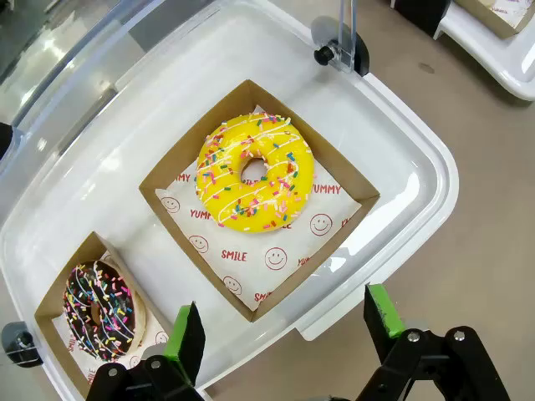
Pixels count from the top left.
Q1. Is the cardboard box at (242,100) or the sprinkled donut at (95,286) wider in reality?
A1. The cardboard box.

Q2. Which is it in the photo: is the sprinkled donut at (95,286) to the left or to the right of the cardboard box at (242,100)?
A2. Left.

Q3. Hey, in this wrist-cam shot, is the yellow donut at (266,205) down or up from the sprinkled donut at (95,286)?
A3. Up.

